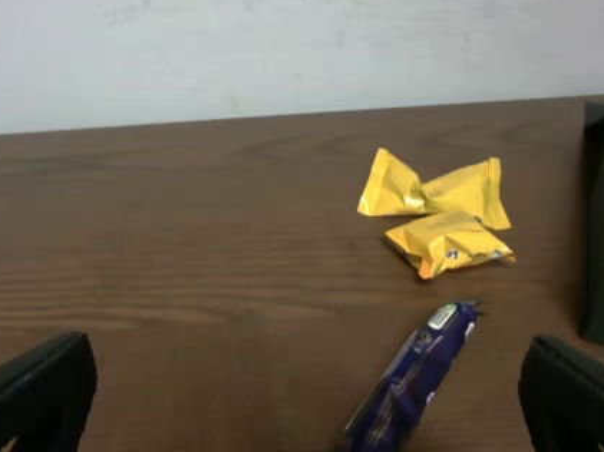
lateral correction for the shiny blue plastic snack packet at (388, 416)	right
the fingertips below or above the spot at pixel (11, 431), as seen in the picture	above
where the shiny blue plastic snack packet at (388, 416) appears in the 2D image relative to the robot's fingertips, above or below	below
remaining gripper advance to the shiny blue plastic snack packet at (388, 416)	3.1 in
